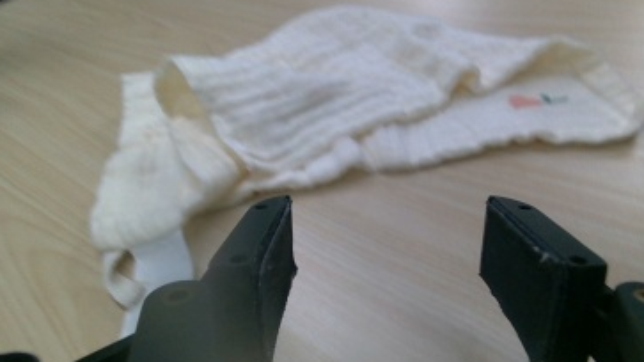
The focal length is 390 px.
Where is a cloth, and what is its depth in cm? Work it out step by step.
Pixel: (371, 89)
Opposite edges: (110, 158), (585, 47)
Size in the image = √((585 − 110)² + (158 − 47)²) = 488 px
True size ≈ 27.7 cm
Depth = focal length × true size ÷ size in the image = 390 × 27.7 ÷ 488 = 22.1 cm
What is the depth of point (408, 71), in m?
0.23
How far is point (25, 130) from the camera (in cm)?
25.4
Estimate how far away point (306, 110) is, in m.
0.22
